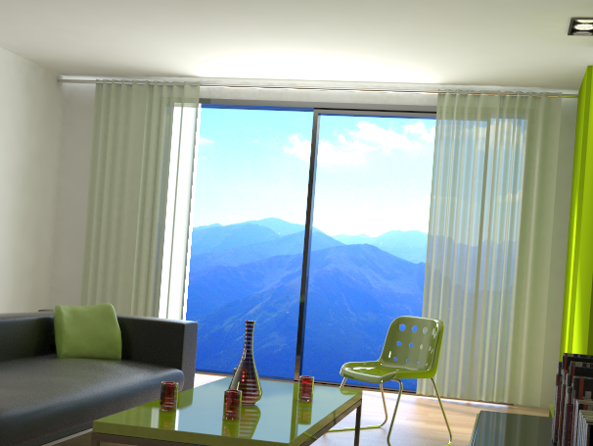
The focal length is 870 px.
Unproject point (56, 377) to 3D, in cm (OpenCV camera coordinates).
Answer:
(-122, 79, 442)

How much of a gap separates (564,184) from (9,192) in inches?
184

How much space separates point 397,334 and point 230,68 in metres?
2.96

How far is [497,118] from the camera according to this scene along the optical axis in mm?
7168

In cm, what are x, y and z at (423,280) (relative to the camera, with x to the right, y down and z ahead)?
(199, 91, 1354)

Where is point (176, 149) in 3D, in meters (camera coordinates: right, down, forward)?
(-1.07, -0.66, 7.89)

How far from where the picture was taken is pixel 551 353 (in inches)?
279

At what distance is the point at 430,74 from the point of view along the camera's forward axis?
7.01 meters

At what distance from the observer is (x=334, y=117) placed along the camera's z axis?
45.8 ft

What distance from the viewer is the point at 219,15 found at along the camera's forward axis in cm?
583

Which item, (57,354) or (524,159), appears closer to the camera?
(57,354)

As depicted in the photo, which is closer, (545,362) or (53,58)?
(545,362)

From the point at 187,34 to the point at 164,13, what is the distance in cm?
51

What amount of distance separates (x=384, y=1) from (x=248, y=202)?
28.7 feet

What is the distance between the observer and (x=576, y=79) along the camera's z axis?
677 centimetres

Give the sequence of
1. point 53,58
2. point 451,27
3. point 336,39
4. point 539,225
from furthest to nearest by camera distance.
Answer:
point 53,58 > point 539,225 > point 336,39 > point 451,27

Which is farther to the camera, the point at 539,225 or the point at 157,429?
the point at 539,225

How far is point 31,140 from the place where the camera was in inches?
307

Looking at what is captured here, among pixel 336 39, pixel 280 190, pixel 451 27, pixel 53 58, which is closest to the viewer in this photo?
pixel 451 27

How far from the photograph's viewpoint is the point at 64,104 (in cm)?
831

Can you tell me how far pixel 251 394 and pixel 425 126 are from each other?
1014 cm

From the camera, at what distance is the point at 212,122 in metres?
13.7

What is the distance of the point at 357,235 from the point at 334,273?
71 cm
